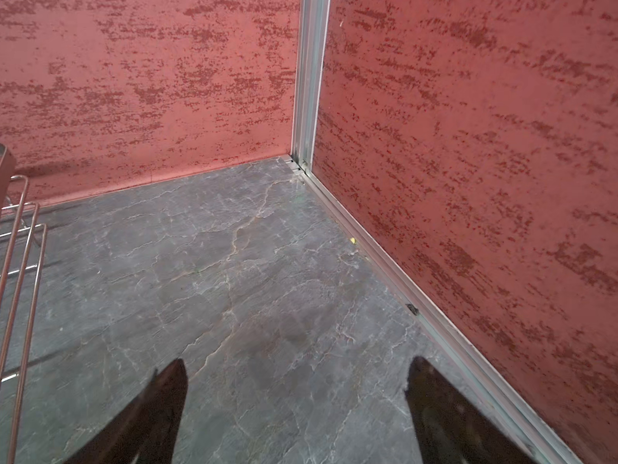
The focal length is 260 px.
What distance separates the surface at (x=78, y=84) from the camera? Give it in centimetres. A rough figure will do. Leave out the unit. 30
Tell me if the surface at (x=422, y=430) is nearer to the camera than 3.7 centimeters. no
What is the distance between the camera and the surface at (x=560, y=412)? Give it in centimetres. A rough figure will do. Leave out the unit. 26
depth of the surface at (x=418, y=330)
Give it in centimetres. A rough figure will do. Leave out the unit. 28
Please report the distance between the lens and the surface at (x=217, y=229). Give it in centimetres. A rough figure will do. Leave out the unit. 34
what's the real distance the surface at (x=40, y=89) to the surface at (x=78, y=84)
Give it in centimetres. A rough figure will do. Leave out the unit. 4
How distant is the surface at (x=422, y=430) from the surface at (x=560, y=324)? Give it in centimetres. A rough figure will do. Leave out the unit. 24
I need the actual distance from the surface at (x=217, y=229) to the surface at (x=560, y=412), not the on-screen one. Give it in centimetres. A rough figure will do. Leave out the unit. 40
